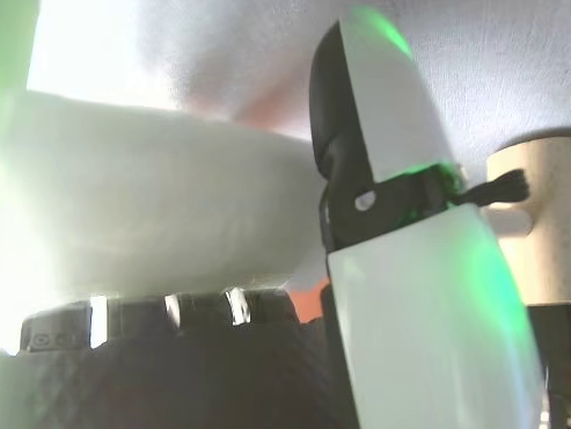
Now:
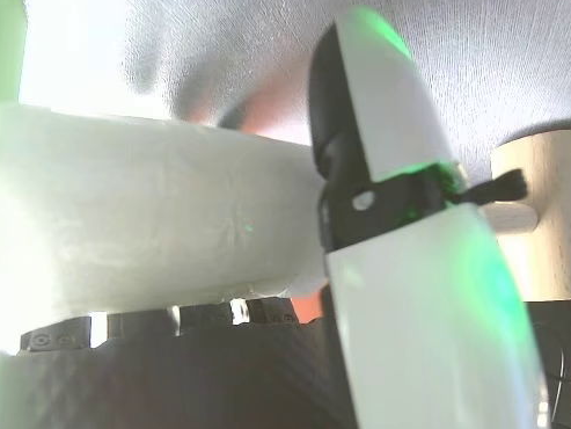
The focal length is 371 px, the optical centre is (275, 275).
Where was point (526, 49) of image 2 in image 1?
[524, 56]
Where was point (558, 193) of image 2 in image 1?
[553, 198]
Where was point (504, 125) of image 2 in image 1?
[501, 131]
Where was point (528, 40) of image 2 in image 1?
[527, 47]
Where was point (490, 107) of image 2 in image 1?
[488, 112]
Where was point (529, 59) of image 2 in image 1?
[527, 66]
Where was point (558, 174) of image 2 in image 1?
[553, 180]
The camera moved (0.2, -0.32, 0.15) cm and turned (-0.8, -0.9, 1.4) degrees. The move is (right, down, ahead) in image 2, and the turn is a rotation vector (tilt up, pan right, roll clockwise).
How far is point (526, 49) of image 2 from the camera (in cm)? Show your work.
Match in image 1: (524, 56)
Lens distortion: too large to triangulate
Depth ≈ 10.2 cm
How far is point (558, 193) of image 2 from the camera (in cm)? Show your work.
Match in image 1: (553, 198)
Lens distortion: too large to triangulate
Depth ≈ 14.0 cm
